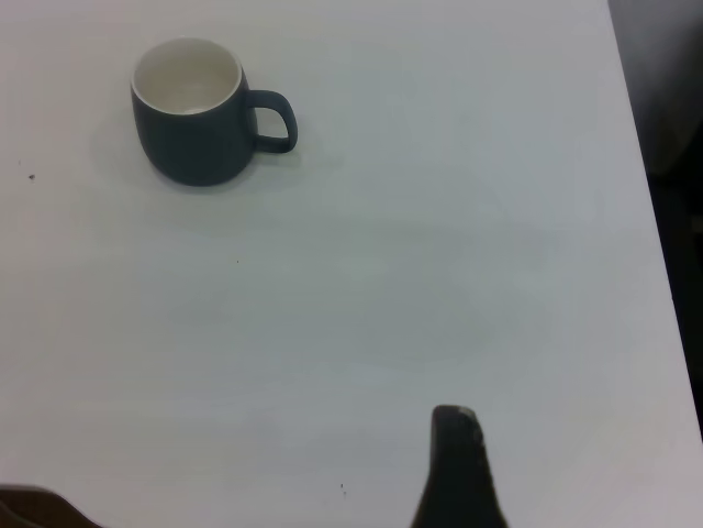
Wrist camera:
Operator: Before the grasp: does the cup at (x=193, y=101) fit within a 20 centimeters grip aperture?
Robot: yes
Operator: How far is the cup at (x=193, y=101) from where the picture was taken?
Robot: 554 millimeters
